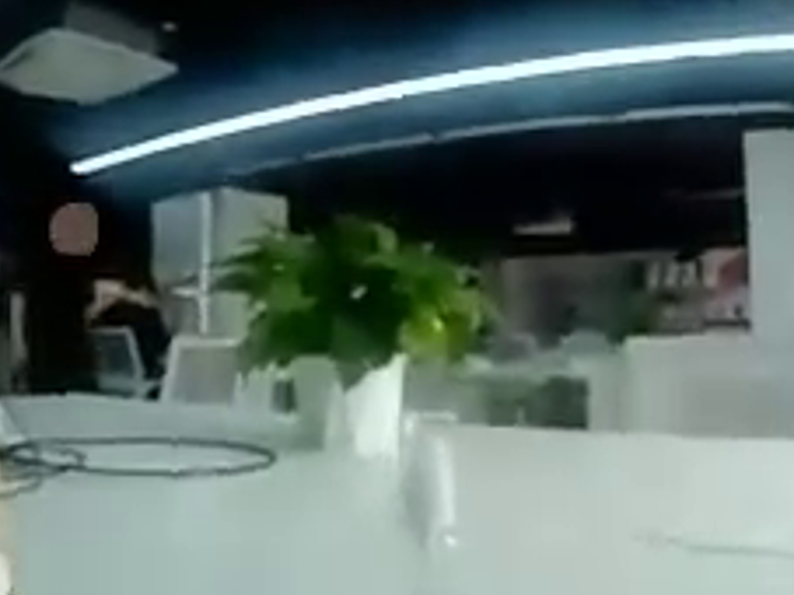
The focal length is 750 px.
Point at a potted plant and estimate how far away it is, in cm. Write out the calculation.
Position in the image: (351, 299)
Endpoints: (295, 379), (395, 236)
Span in the image = √((395 − 295)² + (379 − 236)²) = 174 px
Physical span ≈ 22.7 cm
Distance = focal length × physical span ÷ span in the image = 750 × 22.7 ÷ 174 = 97.8 cm
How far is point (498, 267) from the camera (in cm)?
531.3
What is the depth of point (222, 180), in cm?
527.9
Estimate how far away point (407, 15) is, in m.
3.475
